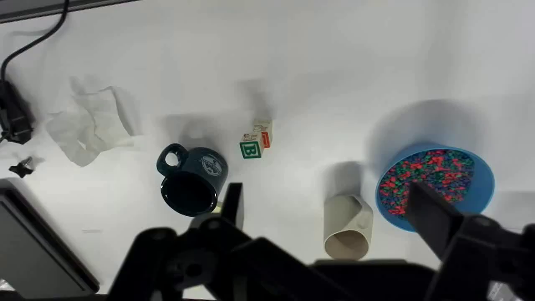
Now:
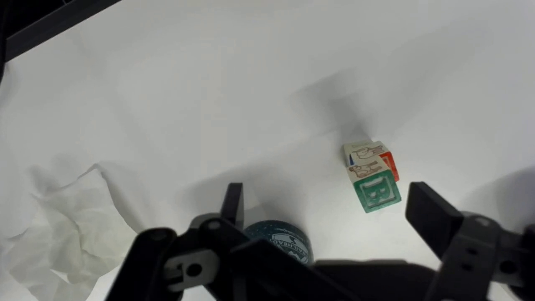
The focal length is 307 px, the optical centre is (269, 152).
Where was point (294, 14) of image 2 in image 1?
[239, 39]
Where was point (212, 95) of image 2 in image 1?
[186, 68]
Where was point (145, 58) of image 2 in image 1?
[151, 37]
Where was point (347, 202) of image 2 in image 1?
hidden
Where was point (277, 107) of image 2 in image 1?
[222, 87]
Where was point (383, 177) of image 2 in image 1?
[254, 144]
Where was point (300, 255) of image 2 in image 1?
[214, 171]
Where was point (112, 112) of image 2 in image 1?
[126, 60]
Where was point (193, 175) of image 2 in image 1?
[167, 110]
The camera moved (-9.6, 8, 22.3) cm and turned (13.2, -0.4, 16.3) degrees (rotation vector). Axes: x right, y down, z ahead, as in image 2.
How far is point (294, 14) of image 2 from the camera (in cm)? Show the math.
Same point in image 1: (239, 39)
Lens distortion: small
With the camera's turn undone = (239, 39) rotated by (-13.2, 0.4, -16.3) degrees = (223, 125)
Shift in y = 125 - 14 = 111 px
Pixels from centre = 125 - 152 = -27 px
Depth = (focal length * move down - pixels from centre * move ahead) / shift = (307 * 8 - (-27) * 22.3) / 111 = (2456 - (-602.1)) / 111 = 3058.1 / 111 = 27.6 cm
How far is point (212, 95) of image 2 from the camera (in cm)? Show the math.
Same point in image 1: (186, 68)
Lens distortion: small
With the camera's turn undone = (186, 68) rotated by (-13.2, 0.4, -16.3) degrees = (181, 165)
Shift in y = 165 - 95 = 70 px
Pixels from centre = 165 - 152 = 13 px
Depth = (focal length * move down - pixels from centre * move ahead) / shift = (307 * 8 - 13 * 22.3) / 70 = (2456 - 289.9) / 70 = 2166.1 / 70 = 30.9 cm
